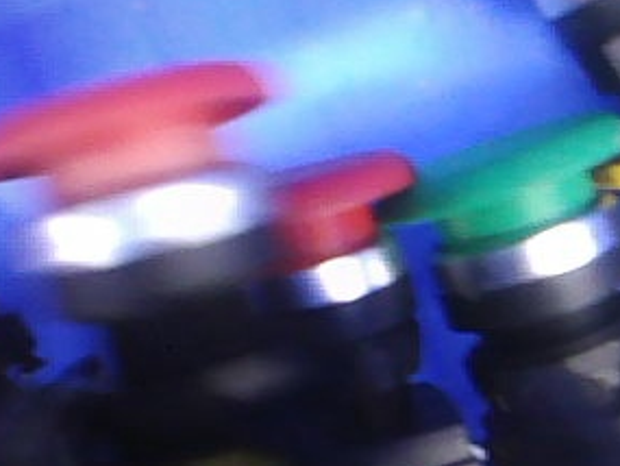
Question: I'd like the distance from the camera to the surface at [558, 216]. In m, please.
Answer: Close to 0.14m.

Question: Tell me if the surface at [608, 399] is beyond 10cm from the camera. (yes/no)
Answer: Yes

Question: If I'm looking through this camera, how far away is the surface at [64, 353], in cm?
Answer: Its depth is about 15cm.

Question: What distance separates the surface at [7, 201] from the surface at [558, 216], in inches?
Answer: That's roughly 3in.

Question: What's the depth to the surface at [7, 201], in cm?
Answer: Depth: 16cm.

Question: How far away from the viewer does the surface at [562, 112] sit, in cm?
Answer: 17cm.

